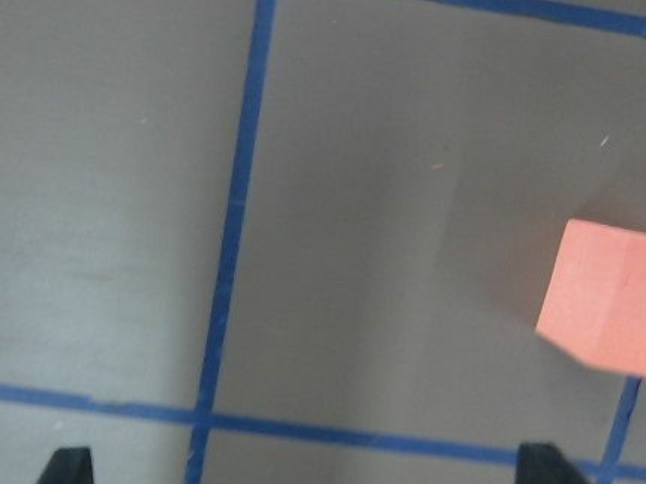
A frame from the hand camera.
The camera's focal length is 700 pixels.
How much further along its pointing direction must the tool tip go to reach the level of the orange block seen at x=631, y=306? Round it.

0.17 meters.

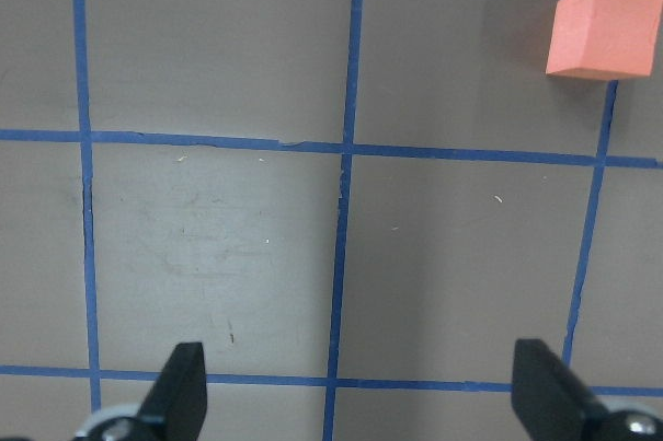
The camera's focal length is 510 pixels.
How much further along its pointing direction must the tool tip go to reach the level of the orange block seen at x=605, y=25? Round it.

0.28 meters.

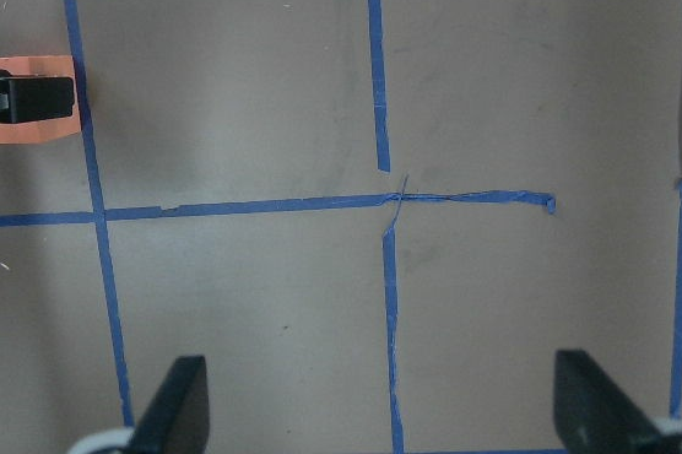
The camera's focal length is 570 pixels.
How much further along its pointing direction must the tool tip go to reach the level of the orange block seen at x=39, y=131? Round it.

0.26 meters.

